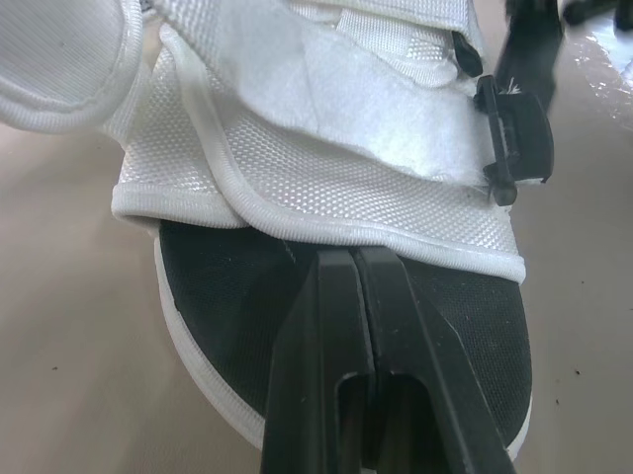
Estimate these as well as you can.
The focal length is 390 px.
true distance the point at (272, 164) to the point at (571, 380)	94 millimetres
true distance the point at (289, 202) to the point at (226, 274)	23 millimetres
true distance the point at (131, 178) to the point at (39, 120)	25 millimetres
